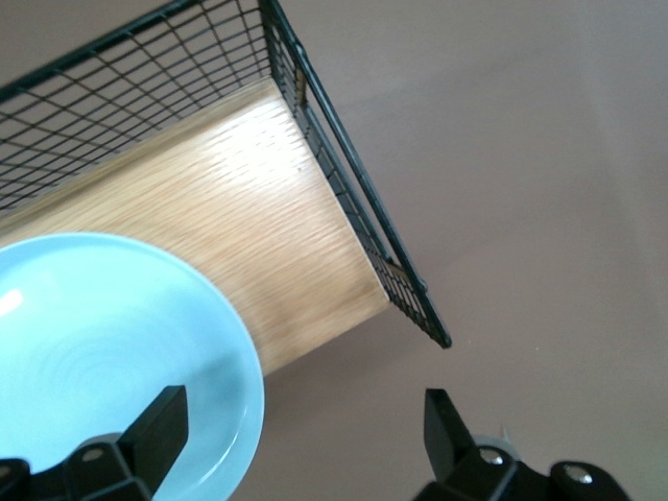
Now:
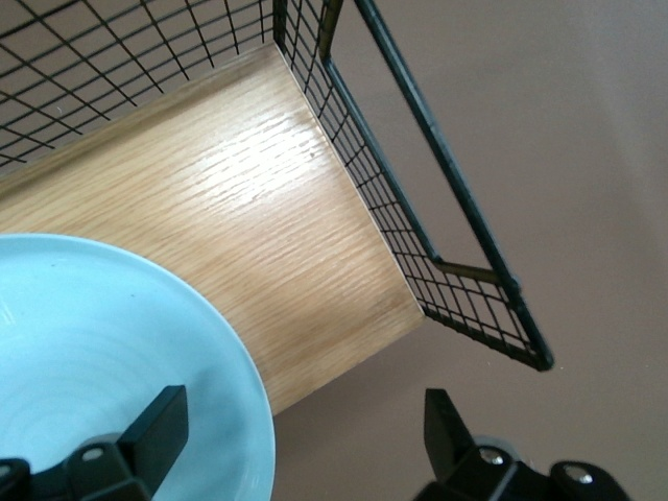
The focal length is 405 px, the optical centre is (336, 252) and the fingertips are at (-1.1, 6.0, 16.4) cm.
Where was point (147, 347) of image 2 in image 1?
[169, 319]
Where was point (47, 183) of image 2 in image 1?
[92, 191]
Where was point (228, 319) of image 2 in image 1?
[231, 300]
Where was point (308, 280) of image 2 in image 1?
[295, 270]
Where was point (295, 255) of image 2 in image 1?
[285, 250]
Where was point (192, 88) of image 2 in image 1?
[202, 115]
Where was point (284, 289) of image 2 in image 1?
[276, 277]
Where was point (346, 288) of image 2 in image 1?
[325, 277]
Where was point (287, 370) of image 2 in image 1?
[277, 340]
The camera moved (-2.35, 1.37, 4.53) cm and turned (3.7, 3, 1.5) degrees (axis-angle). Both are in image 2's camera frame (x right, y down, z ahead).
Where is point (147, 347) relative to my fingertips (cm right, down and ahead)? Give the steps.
Match in image 1: (169, 319)
Lens distortion: small
With the camera's turn undone = (169, 319) rotated by (-3.7, -3, -1.5) degrees = (143, 353)
Parallax in y = 353 − 347 = 6 px, too small to triangulate
Depth ≈ 17.7 cm
Right of the camera = (x − centre x) × depth ÷ focal length = (147 − 336) × 17.7 ÷ 405 = -8.3 cm
Down from the camera = (y − centre y) × depth ÷ focal length = (347 − 252) × 17.7 ÷ 405 = 4.2 cm
Offset = (right, down, depth) − fingertips = (-8.3, 4.2, 17.7) − (-1.1, 6.0, 16.4) = (-7.2, -1.8, 1.3) cm
Would closing now pinch that exact spot? no
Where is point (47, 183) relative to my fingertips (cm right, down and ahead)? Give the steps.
Match in image 1: (92, 191)
Lens distortion: small
With the camera's turn undone = (92, 191) rotated by (-3.7, -3, -1.5) degrees = (63, 223)
Parallax in y = 223 − 183 = 40 px
Pixels from centre = 223 − 252 = -29 px
Depth = (focal length × move down − pixels from centre × move ahead) ÷ parallax = (405 × 1.37 − (-29) × 4.53) ÷ 40 = (554.85 − (-131.37)) ÷ 40 = 686.22 ÷ 40 = 17.2 cm
Right of the camera ≈ -12.5 cm
Down from the camera ≈ -2.9 cm
Offset = (right, down, depth) − fingertips = (-12.5, -2.9, 17.2) − (-1.1, 6.0, 16.4) = (-11.4, -8.9, 0.8) cm
Would closing now pinch that exact spot? no
